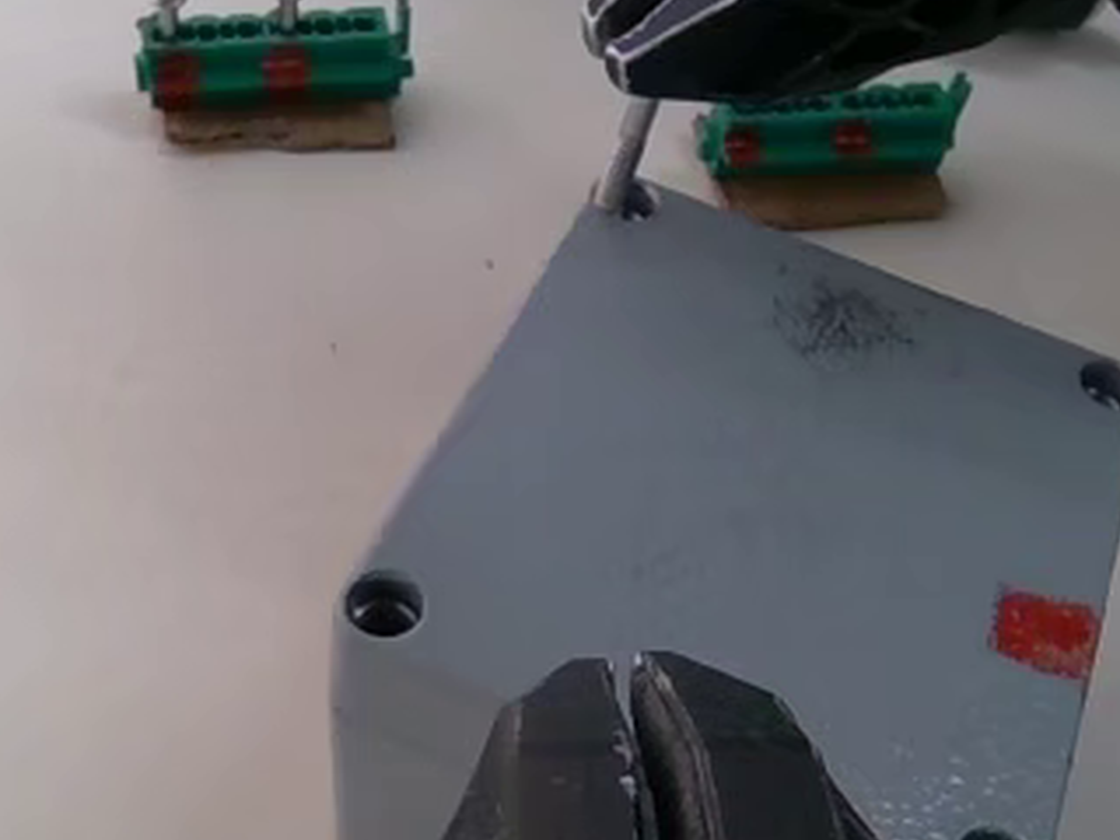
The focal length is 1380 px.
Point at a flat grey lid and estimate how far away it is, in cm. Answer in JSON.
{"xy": [810, 512], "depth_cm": 14.8}
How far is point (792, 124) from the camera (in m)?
0.245
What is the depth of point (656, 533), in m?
0.144
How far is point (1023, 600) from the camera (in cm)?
14.5
